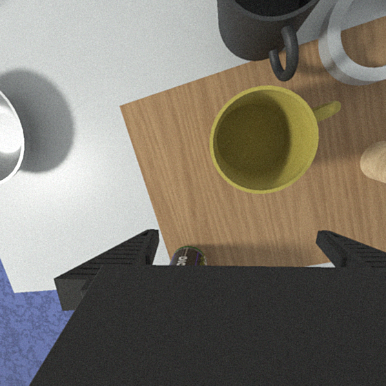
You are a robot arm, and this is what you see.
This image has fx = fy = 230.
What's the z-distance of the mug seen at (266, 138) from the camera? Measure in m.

0.293

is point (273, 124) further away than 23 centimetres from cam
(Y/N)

Y

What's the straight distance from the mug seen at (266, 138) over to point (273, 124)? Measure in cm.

1.8

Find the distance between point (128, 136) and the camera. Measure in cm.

32.0

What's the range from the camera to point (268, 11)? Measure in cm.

25.9

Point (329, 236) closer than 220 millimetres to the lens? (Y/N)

Y

